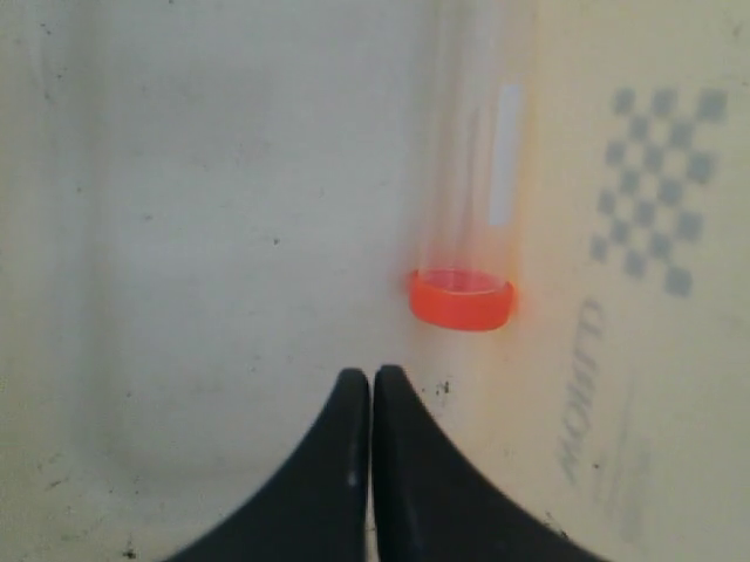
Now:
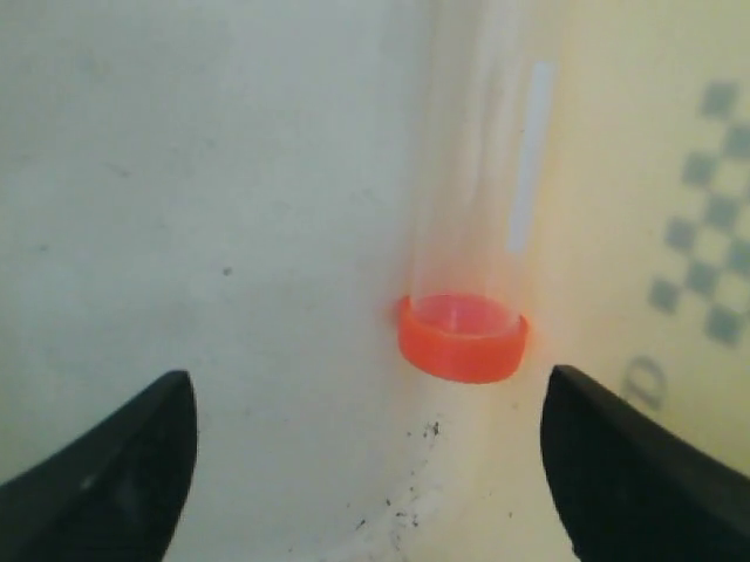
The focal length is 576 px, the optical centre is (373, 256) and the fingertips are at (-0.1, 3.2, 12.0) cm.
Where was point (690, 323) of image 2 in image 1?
[616, 267]
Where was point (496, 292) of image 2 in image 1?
[485, 259]
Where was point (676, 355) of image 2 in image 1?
[609, 293]
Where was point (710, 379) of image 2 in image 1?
[630, 307]
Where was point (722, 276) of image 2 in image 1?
[632, 229]
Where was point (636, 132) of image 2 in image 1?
[578, 127]
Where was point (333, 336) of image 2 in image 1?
[356, 298]
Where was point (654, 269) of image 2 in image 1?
[592, 230]
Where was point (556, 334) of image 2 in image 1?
[533, 291]
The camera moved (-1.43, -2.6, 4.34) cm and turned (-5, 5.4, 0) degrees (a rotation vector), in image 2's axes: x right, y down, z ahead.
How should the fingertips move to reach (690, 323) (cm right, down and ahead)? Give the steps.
Match in image 1: (616, 267)
Lens distortion: small
Corrected for the turn = (616, 267) rotated by (5, -5.4, 0) degrees = (555, 217)
Shift in x = 555 - 690 = -135 px
Pixels from centre = 555 - 373 = 182 px
Depth = (focal length * move right - pixels from centre * move ahead) / shift = (576 * (-1.43) - 182 * 4.34) / (-135) = (-823.68 - 789.88) / (-135) = -1613.56 / (-135) = 12.0 cm
Right of the camera = (x - centre x) * depth / focal length = (690 - 373) * 12.0 / 576 = 6.6 cm
Down from the camera = (y - centre y) * depth / focal length = (323 - 256) * 12.0 / 576 = 1.4 cm
Offset = (right, down, depth) - fingertips = (6.6, 1.4, 12.0) - (-0.1, 3.2, 12.0) = (6.7, -1.8, 0.0) cm
Between the fingers? no
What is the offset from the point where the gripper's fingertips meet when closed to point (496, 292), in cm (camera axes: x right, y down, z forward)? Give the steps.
Match in image 1: (485, 259)
Lens distortion: small
Corrected for the turn = (485, 259) rotated by (5, -5.4, 0) degrees = (430, 209)
Shift in y = 209 - 292 = -83 px
Pixels from centre = 209 - 256 = -47 px
Depth = (focal length * move down - pixels from centre * move ahead) / shift = (576 * (-2.6) - (-47) * 4.34) / (-83) = (-1497.6 - (-203.98)) / (-83) = -1293.62 / (-83) = 15.6 cm
Right of the camera = (x - centre x) * depth / focal length = (496 - 373) * 15.6 / 576 = 3.3 cm
Down from the camera = (y - centre y) * depth / focal length = (292 - 256) * 15.6 / 576 = 1.0 cm
Offset = (right, down, depth) - fingertips = (3.3, 1.0, 15.6) - (-0.1, 3.2, 12.0) = (3.4, -2.2, 3.6) cm
Between the fingers? no
